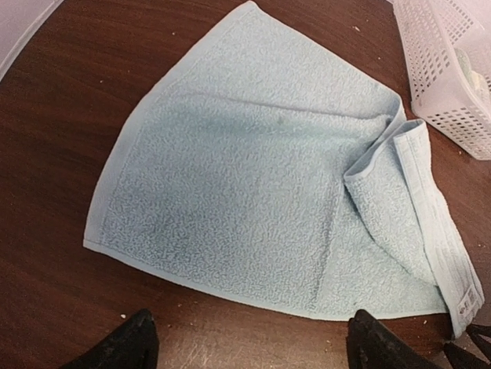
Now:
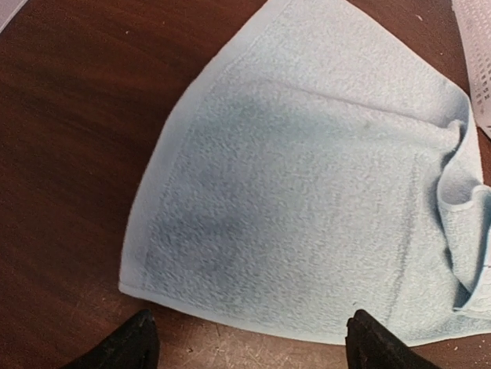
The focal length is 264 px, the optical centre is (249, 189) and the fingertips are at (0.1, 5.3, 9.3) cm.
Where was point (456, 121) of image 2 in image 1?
[384, 116]
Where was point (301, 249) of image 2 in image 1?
[226, 220]
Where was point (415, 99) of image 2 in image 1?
[343, 101]
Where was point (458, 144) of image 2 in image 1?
[383, 133]
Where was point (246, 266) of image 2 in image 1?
[178, 230]
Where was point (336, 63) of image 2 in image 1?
[264, 76]
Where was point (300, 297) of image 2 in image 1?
[225, 260]
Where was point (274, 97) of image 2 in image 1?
[201, 103]
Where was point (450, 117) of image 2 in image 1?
[379, 114]
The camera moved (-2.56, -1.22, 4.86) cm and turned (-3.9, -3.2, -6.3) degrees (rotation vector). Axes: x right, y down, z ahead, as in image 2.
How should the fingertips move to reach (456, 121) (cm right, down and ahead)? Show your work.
Match in image 1: (384, 116)
Lens distortion: too large to triangulate
Depth ~ 19.8 cm
Right of the camera ~ 20.3 cm
Down from the camera ~ -6.7 cm
Offset = (right, down, depth) - fingertips = (20.3, -6.7, 19.8) - (0.1, 5.3, 9.3) = (20.2, -12.0, 10.5) cm
Would the fingertips close on that exact spot? no
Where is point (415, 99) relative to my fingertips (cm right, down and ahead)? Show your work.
Match in image 1: (343, 101)
Lens distortion: too large to triangulate
Depth ~ 20.5 cm
Right of the camera ~ 15.6 cm
Down from the camera ~ -8.5 cm
Offset = (right, down, depth) - fingertips = (15.6, -8.5, 20.5) - (0.1, 5.3, 9.3) = (15.5, -13.8, 11.2) cm
Would the fingertips close on that exact spot? no
